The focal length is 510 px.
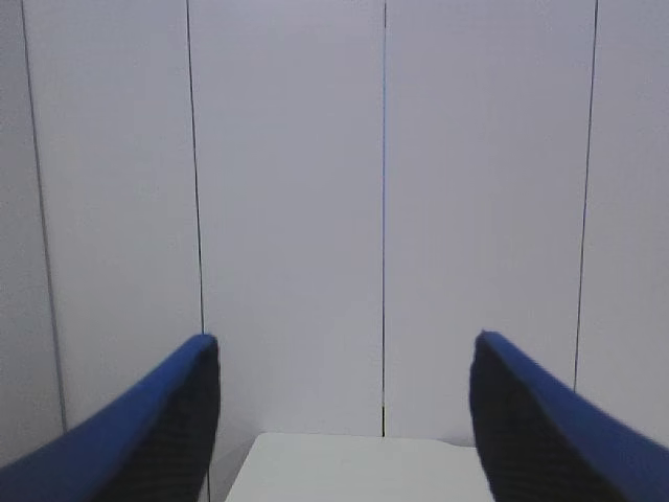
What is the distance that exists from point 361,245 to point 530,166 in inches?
14.60

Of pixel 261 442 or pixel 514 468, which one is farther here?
pixel 261 442

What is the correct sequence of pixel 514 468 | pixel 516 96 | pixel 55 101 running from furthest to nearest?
1. pixel 55 101
2. pixel 516 96
3. pixel 514 468

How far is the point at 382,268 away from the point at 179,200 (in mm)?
454

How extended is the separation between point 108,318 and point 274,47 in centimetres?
69.0

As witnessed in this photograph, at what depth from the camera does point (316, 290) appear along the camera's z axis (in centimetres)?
110.4

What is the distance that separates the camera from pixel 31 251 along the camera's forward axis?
1.09m

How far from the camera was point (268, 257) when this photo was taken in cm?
110.1

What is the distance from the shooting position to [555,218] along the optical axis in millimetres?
1035

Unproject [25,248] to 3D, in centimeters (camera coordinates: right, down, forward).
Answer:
(-63.9, 2.8, 107.1)

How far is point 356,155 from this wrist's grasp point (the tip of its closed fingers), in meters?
0.94

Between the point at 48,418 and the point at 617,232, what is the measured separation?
126.4 centimetres

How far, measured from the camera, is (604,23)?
967 millimetres

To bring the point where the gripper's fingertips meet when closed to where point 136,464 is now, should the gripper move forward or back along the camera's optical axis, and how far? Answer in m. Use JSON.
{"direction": "back", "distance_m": 0.044}

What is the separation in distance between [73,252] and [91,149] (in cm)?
23.1

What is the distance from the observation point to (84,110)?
1.08 meters

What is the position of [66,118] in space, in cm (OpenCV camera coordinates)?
(-56.3, -24.3, 108.6)

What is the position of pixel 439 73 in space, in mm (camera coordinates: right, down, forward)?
(203, -313, 1004)

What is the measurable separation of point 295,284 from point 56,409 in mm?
614

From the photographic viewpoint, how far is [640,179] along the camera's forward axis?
1.01 metres

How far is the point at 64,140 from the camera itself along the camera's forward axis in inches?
43.10

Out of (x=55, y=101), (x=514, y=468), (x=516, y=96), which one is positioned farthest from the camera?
(x=55, y=101)

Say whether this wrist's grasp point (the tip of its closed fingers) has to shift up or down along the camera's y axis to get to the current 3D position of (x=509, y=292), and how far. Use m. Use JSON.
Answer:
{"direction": "down", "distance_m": 0.088}

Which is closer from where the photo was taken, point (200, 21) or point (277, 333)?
point (200, 21)

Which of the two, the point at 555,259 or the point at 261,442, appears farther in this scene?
the point at 261,442

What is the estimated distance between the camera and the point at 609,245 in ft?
3.40

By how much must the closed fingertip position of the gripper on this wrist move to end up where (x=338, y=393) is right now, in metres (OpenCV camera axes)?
(0.004, 0.321, 1.021)
